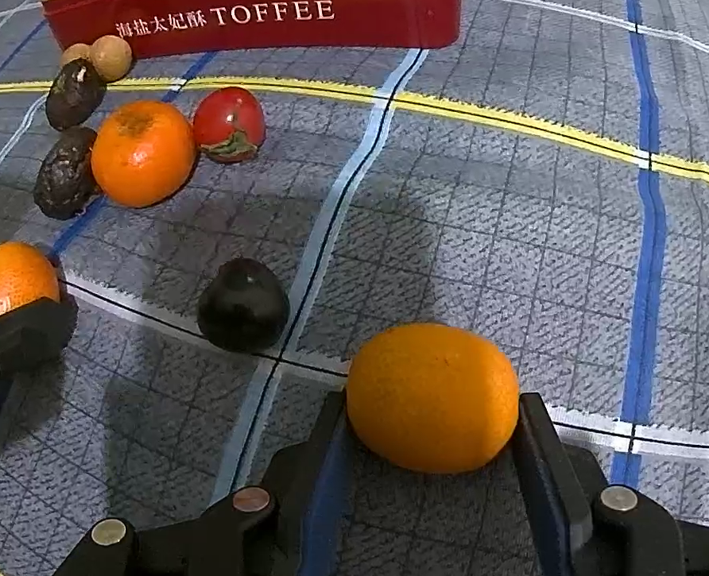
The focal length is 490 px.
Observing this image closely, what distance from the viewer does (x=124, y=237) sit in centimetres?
17.1

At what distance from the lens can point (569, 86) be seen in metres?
0.182

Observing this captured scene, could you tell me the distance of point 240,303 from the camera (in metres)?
0.133

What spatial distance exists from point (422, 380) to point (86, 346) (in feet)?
0.394

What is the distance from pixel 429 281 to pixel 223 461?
0.267 feet

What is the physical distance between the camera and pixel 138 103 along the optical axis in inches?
6.42

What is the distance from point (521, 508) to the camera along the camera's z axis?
115mm

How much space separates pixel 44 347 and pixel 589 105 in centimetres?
22.6

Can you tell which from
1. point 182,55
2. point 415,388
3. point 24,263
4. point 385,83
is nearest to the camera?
point 415,388

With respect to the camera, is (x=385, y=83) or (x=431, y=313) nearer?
(x=431, y=313)

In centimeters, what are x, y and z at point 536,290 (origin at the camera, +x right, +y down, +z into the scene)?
(5.6, 0.1, 14.2)

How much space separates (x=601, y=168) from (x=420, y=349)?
10.9 cm

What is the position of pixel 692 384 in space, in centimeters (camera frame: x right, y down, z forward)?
(10.1, 3.0, 12.0)

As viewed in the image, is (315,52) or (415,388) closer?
(415,388)

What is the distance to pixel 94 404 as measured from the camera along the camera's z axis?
0.143 metres

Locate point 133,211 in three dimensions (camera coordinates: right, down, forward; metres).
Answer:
(-0.087, -0.029, 0.177)

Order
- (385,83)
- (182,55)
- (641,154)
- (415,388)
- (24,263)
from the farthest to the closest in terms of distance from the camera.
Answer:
(182,55)
(385,83)
(641,154)
(24,263)
(415,388)

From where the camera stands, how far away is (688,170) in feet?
0.510

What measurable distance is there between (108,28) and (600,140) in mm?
250

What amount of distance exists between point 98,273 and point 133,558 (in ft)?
0.408

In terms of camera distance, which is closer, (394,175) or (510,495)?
(510,495)

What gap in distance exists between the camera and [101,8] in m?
0.202

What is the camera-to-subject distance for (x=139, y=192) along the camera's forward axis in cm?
16.2
